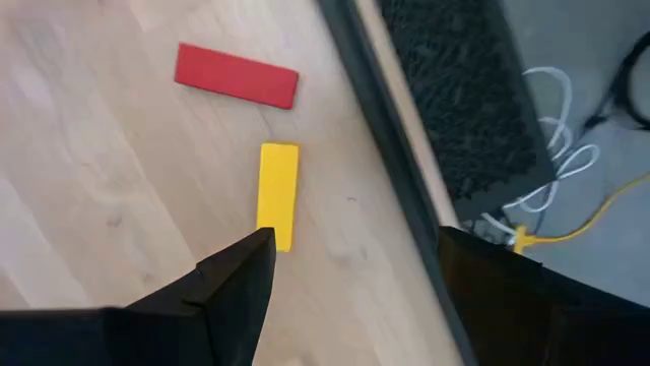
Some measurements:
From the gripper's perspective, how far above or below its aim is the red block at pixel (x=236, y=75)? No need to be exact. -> Up: 5cm.
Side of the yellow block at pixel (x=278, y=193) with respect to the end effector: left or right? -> Left.
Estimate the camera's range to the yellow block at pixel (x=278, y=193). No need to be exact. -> 23cm.
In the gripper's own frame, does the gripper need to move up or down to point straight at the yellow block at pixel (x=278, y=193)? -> Down.
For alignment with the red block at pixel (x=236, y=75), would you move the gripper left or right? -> Left.
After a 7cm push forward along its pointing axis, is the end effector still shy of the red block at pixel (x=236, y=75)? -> Yep.
